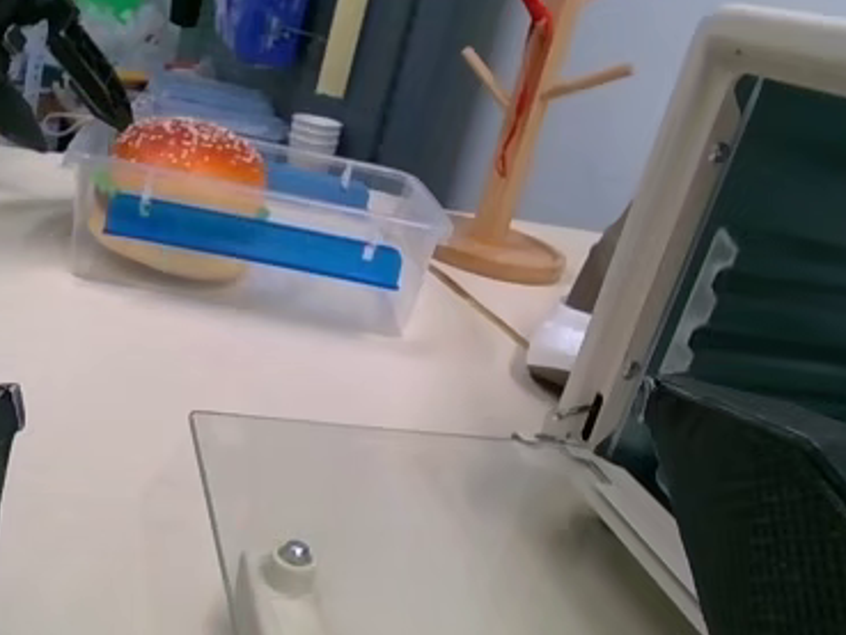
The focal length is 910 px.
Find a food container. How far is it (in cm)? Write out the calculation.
Pixel: (338, 241)
Edge pixels: (76, 194), (431, 258)
Size in the image = sqrt((431 - 76)^2 + (258 - 194)^2) = 361 px
Actual size ≈ 18.4 cm
Distance = focal length * actual size / size in the image = 910 * 18.4 / 361 = 46.4 cm
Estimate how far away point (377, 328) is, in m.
0.505
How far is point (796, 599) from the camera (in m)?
0.073
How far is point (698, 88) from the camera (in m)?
0.299
